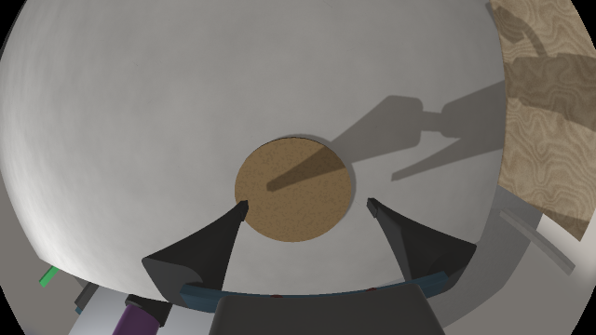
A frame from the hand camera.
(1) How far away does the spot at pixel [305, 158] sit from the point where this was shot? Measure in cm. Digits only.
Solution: 14.9
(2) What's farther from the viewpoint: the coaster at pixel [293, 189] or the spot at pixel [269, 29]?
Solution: coaster at pixel [293, 189]
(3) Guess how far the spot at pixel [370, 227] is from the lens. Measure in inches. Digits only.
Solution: 7.1
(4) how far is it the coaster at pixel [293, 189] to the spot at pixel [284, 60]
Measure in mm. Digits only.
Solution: 98
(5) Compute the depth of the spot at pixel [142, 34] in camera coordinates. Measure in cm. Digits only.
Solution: 10.7
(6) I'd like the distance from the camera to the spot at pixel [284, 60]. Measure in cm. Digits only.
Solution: 12.8
